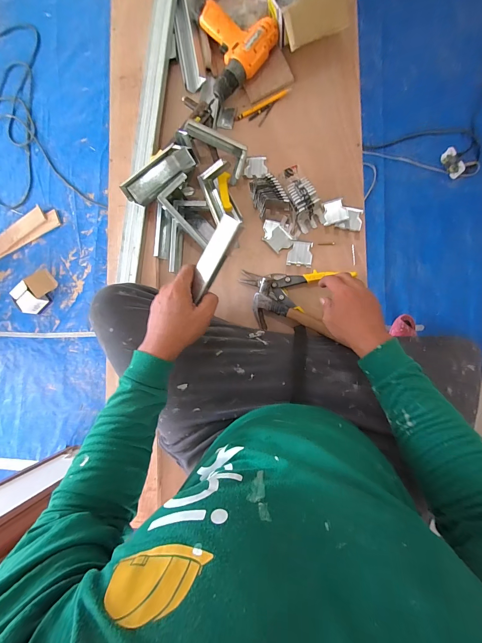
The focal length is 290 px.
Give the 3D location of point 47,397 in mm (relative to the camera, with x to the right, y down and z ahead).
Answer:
(-1033, 403, 1547)

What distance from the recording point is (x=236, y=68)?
62.4 centimetres

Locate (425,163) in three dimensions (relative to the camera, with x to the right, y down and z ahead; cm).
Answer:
(80.2, -68.3, 126.0)

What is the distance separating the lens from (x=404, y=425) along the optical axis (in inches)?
15.14

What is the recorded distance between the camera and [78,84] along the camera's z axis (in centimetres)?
156.1

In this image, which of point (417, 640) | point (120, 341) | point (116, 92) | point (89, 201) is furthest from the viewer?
point (89, 201)

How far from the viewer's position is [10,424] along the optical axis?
157.9 cm

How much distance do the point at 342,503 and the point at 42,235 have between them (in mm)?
1861

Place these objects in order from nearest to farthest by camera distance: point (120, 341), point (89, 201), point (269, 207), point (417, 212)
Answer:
point (120, 341), point (269, 207), point (417, 212), point (89, 201)

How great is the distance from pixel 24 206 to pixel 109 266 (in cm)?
134.3

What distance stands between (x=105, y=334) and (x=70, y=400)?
3.865ft

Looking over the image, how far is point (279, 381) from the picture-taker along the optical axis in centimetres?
50.0

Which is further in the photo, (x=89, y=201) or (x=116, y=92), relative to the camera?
(x=89, y=201)

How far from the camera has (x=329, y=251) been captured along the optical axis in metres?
0.63

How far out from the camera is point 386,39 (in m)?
1.26

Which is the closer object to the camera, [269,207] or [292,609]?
[292,609]

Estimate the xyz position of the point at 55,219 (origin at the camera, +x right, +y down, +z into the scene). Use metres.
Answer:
(-0.991, -0.545, 1.551)

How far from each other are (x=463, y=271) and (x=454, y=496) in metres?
1.20

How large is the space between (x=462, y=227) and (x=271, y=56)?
1.07 meters

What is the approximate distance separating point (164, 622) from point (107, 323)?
44.3 cm

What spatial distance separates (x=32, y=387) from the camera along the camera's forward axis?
5.168 ft

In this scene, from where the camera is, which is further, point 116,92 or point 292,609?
point 116,92

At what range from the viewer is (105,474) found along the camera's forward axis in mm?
345
